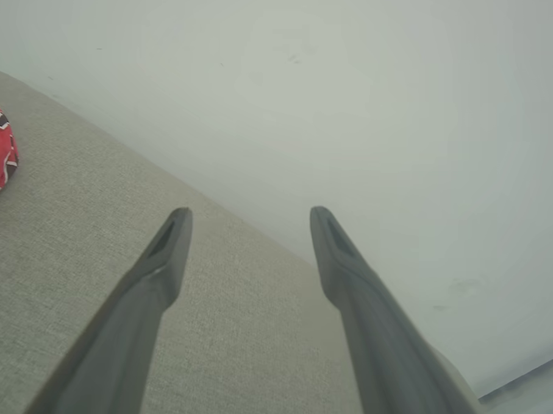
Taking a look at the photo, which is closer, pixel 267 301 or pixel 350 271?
pixel 350 271

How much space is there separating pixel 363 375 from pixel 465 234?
0.825 meters

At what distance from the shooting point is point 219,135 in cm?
61.3

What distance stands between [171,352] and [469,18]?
70.5 cm

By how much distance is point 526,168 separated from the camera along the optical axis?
68.0cm

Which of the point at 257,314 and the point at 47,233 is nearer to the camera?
the point at 47,233

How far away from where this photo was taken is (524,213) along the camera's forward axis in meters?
0.736

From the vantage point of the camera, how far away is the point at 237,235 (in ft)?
1.449

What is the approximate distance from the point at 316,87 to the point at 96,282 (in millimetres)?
505

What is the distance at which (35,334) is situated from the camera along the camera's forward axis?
0.605ft

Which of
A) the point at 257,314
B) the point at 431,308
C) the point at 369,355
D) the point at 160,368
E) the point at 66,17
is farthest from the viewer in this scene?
the point at 431,308

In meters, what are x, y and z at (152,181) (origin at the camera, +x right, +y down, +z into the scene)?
(-0.173, -0.036, 0.402)

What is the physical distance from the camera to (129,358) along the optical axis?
62 mm

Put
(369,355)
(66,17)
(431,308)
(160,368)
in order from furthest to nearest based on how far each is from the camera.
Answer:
1. (431,308)
2. (66,17)
3. (160,368)
4. (369,355)

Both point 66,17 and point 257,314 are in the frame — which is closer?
point 257,314

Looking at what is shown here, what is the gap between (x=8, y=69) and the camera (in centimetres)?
53.5

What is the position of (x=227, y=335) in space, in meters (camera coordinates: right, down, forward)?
(-0.048, 0.124, 0.289)

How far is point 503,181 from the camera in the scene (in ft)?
2.272

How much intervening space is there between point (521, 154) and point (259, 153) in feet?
1.909

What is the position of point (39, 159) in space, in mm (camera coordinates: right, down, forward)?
(-246, -49, 288)

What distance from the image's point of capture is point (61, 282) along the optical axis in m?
0.218

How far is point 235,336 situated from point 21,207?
0.225 m

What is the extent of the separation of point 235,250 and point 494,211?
2.188ft
